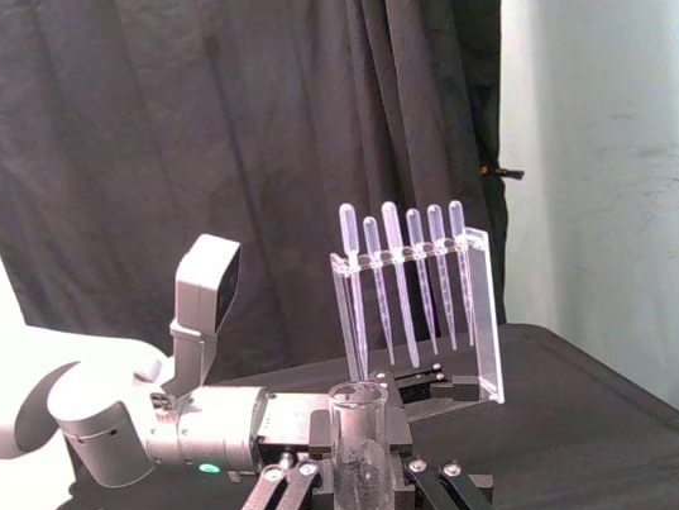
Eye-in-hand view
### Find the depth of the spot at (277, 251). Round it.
1.21m

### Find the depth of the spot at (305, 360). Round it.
1.27m

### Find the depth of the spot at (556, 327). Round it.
1.26m

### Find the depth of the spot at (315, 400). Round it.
0.35m

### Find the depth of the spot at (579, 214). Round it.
1.07m

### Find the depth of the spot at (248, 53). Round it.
1.11m

